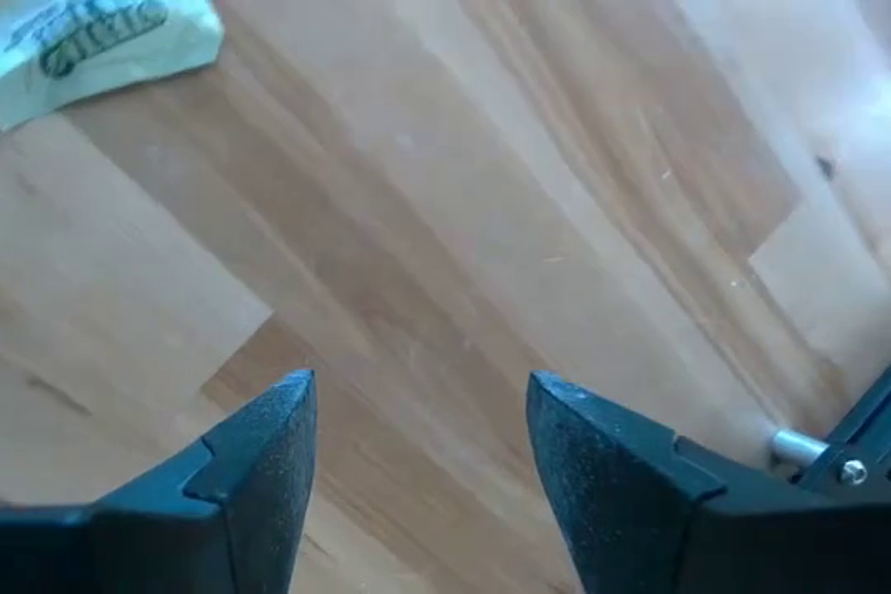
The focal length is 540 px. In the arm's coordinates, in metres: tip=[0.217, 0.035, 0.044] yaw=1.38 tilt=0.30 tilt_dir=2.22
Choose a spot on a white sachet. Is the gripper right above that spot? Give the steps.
White sachet: at (48, 51)
Going straight down, the gripper lands at: (370, 331)
Offset right in the image ≈ -0.084 m
Offset up in the image ≈ 0.076 m
Image right, in the arm's axes = (cos(yaw), sin(yaw)) = (cos(1.38), sin(1.38)) = (0.190, 0.982)
Image up, in the arm's axes = (-sin(yaw), cos(yaw)) = (-0.982, 0.190)
Move = offset right * image right + offset up * image up = -0.084 * (0.190, 0.982) + 0.076 * (-0.982, 0.190) = (-0.091, -0.068) m
New position = tip + move = (0.217, 0.035) + (-0.091, -0.068) = (0.126, -0.033) m
Length of the move = sqrt((-0.091)^2 + (-0.068)^2) = 0.114 m
Lined up (within 0.02 m)? 0.114 >= 0.02, so no
